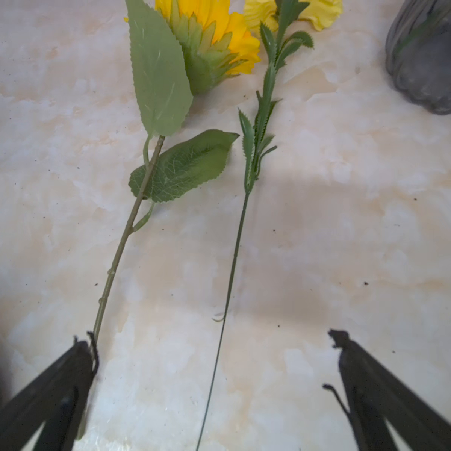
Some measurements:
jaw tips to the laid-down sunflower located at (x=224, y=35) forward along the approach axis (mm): 146
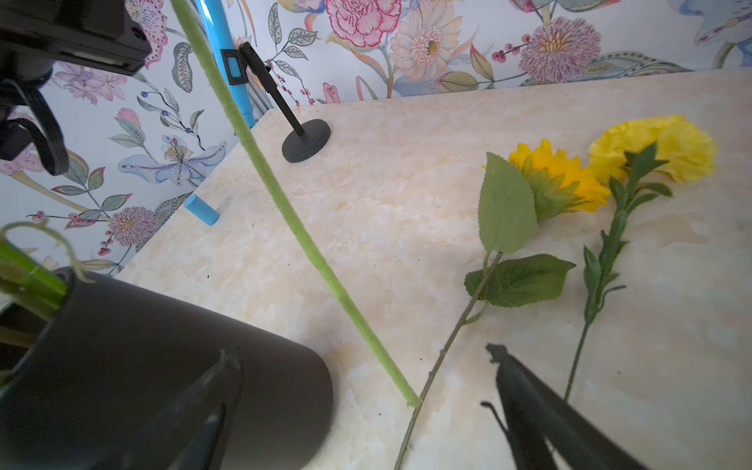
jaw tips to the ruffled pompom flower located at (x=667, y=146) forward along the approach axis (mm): 163
